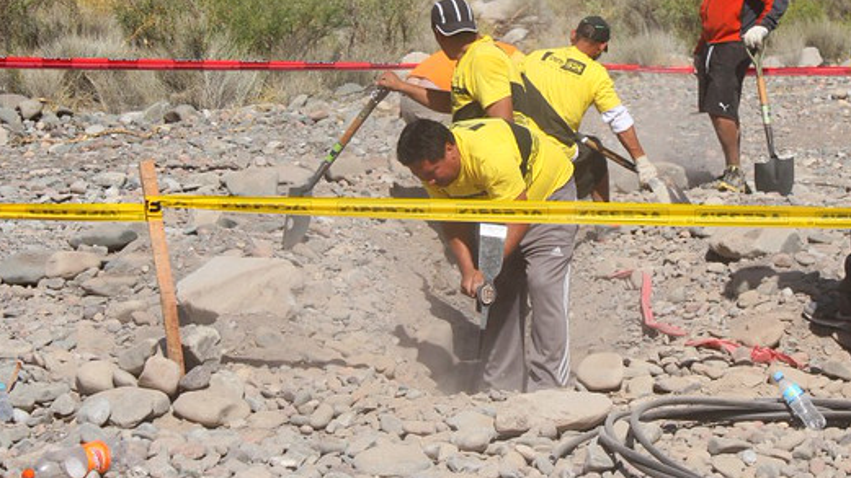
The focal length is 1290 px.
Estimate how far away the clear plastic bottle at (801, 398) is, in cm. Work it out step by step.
Edges: (776, 370), (818, 430)
Actual size ≈ 25.4 cm
Size in the image = √((818 - 776)² + (430 - 370)²) = 73 px
Distance = focal length × actual size / size in the image = 1290 × 25.4 / 73 = 448.8 cm
